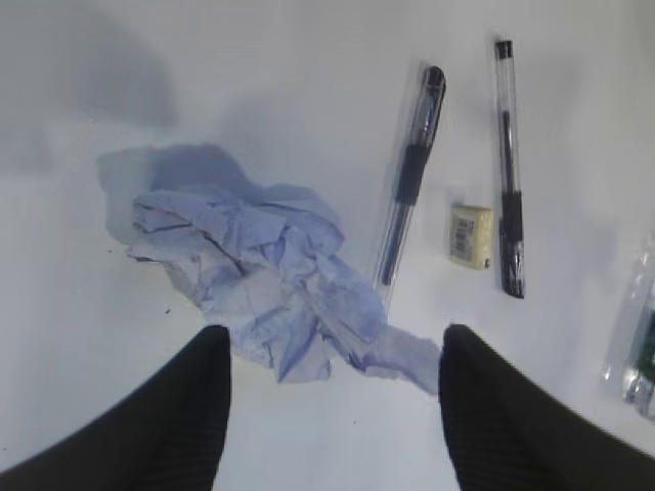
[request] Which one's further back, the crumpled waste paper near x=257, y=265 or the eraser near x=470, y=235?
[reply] the eraser
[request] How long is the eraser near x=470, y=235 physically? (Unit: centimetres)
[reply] about 3.3 centimetres
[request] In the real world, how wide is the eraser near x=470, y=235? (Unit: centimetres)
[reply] about 2.4 centimetres
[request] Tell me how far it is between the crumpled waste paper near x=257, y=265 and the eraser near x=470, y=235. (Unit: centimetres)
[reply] about 12.9 centimetres
